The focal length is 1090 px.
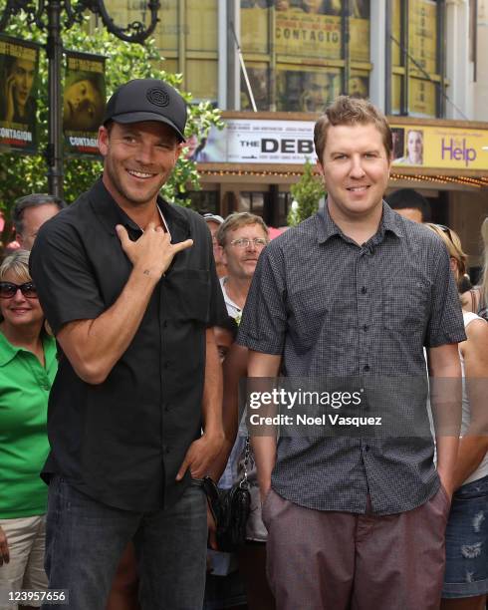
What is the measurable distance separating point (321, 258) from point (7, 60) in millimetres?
7428

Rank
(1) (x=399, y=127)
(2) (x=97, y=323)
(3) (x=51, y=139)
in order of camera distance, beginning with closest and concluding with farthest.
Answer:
(2) (x=97, y=323) < (3) (x=51, y=139) < (1) (x=399, y=127)

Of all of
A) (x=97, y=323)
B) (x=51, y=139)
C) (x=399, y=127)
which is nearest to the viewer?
(x=97, y=323)

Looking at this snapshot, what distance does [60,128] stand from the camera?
965 centimetres

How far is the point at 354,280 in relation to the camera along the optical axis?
11.2 ft

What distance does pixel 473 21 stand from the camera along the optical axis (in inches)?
1258

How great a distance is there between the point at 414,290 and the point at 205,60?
24.3 metres

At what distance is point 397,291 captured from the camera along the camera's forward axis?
11.1 ft

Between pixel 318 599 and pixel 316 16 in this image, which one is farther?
pixel 316 16

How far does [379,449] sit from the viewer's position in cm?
335

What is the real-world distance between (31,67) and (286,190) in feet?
62.4

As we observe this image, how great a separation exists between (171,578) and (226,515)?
0.76 metres

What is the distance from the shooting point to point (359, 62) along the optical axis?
94.1 ft

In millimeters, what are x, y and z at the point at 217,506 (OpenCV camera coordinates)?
(-103, 784, 4227)

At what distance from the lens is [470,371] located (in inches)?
163

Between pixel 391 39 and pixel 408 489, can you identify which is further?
pixel 391 39

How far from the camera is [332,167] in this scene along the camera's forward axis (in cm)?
351

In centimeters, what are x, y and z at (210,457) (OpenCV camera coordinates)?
(-11, 51, 360)

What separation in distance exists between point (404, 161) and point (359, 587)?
2251 centimetres

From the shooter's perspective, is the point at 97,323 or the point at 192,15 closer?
the point at 97,323

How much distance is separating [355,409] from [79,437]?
857mm

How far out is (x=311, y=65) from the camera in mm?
27969

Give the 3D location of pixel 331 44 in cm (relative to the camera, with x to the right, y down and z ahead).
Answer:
(227, -678, 2831)
